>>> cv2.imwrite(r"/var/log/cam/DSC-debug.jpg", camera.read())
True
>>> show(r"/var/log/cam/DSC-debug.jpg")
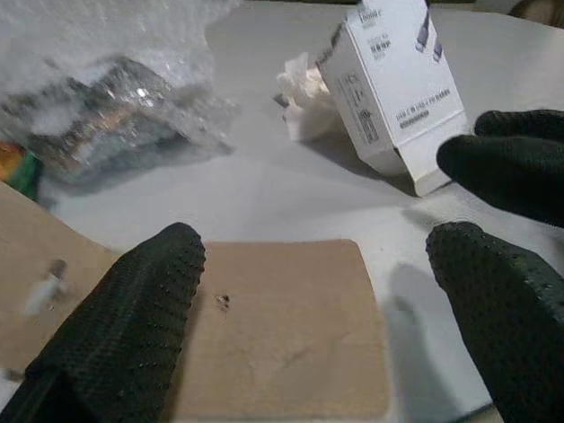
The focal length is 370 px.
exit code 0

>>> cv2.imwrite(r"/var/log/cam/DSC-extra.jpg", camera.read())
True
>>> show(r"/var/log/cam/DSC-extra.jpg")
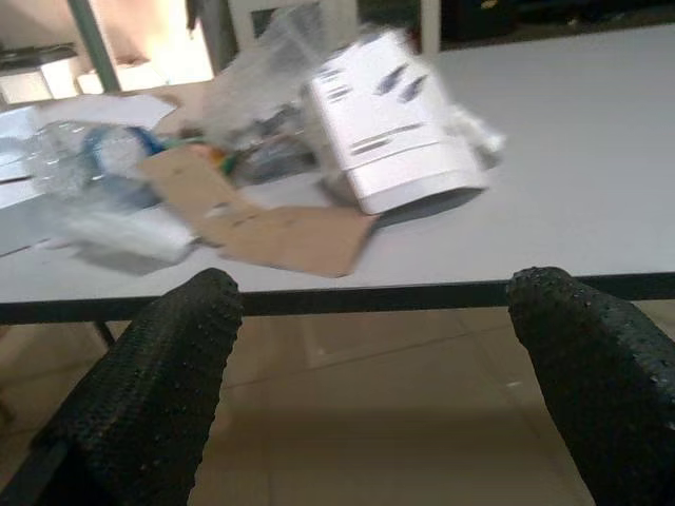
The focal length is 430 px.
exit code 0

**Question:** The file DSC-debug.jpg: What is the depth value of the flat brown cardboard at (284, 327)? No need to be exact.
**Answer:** about 5 inches

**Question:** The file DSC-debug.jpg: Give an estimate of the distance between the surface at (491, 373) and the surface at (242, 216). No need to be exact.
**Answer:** about 5 inches

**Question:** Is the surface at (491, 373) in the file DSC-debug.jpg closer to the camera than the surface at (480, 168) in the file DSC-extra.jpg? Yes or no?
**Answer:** yes

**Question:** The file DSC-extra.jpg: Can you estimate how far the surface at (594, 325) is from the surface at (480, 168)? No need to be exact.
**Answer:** about 9 inches

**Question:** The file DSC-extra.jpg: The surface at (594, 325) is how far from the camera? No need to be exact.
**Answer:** about 3 inches

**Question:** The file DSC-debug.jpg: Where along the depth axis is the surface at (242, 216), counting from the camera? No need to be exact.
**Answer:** about 7 inches

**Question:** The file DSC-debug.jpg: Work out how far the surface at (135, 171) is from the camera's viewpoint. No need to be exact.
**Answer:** about 7 inches

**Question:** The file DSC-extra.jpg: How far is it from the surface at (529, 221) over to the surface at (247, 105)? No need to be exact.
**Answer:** about 9 inches

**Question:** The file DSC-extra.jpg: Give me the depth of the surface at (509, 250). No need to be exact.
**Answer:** about 9 inches

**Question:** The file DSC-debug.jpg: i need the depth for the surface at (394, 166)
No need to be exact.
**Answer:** about 8 inches

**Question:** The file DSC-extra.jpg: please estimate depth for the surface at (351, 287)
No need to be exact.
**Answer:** about 8 inches

